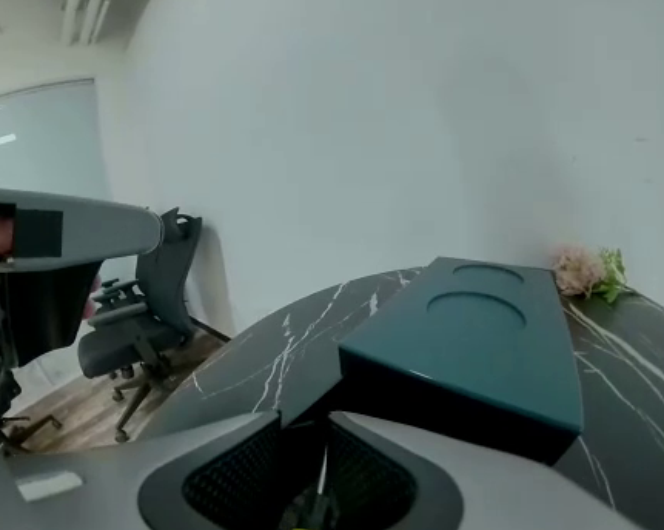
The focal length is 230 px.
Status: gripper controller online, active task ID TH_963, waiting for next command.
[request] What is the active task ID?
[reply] The active task ID is TH_963.
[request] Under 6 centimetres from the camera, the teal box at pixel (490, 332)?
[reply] no
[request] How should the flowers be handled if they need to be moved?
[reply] Grip them gently by the base or stems so the petals and leaves don't get crushed.
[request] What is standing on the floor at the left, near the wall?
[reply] It is an office chair with armrests and wheels.
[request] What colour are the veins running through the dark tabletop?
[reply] White
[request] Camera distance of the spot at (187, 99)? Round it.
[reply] Approximately 86 centimetres.
